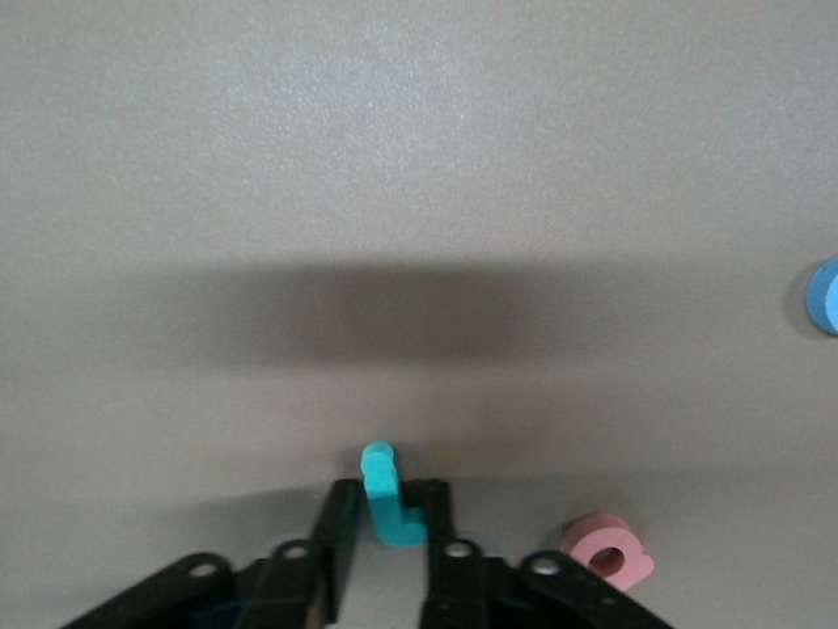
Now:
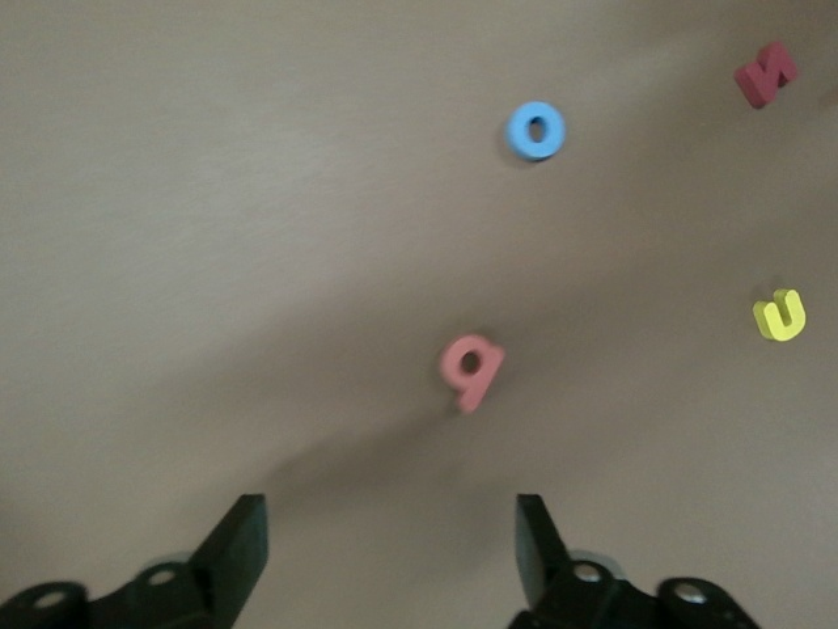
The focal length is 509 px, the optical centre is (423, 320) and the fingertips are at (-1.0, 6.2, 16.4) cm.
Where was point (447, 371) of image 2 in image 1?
[575, 555]
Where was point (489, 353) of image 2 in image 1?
[634, 560]
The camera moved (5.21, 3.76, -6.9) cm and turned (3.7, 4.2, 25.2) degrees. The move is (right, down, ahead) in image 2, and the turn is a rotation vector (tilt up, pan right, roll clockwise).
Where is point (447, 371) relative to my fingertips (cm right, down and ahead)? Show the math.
Same point in image 1: (575, 555)
Lens distortion: small
Without the rotation = (575, 555) rotated by (-3.7, -4.2, -25.2) degrees = (632, 508)
Parallax in x = 632 − 447 = 185 px
Pixels from centre = 632 − 423 = 209 px
Depth = (focal length × move right − pixels from centre × move ahead) ÷ parallax = (509 × 5.21 − 209 × (-6.9)) ÷ 185 = (2651.89 − (-1442.1)) ÷ 185 = 4093.99 ÷ 185 = 22.1 cm
Right of the camera = (x − centre x) × depth ÷ focal length = (447 − 423) × 22.1 ÷ 509 = 1.0 cm
Down from the camera = (y − centre y) × depth ÷ focal length = (371 − 320) × 22.1 ÷ 509 = 2.2 cm
Offset = (right, down, depth) − fingertips = (1.0, 2.2, 22.1) − (-1.0, 6.2, 16.4) = (2.0, -4.0, 5.7) cm
Between the fingers? no
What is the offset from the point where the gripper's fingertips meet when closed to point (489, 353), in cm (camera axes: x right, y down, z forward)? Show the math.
Same point in image 1: (634, 560)
Lens distortion: small
Without the rotation = (634, 560) rotated by (-3.7, -4.2, -25.2) degrees = (685, 486)
Parallax in x = 685 − 489 = 196 px
Pixels from centre = 685 − 423 = 262 px
Depth = (focal length × move right − pixels from centre × move ahead) ÷ parallax = (509 × 5.21 − 262 × (-6.9)) ÷ 196 = (2651.89 − (-1807.8)) ÷ 196 = 4459.69 ÷ 196 = 22.8 cm
Right of the camera = (x − centre x) × depth ÷ focal length = (489 − 423) × 22.8 ÷ 509 = 3.0 cm
Down from the camera = (y − centre y) × depth ÷ focal length = (353 − 320) × 22.8 ÷ 509 = 1.5 cm
Offset = (right, down, depth) − fingertips = (3.0, 1.5, 22.8) − (-1.0, 6.2, 16.4) = (4.0, -4.7, 6.4) cm
Between the fingers? no
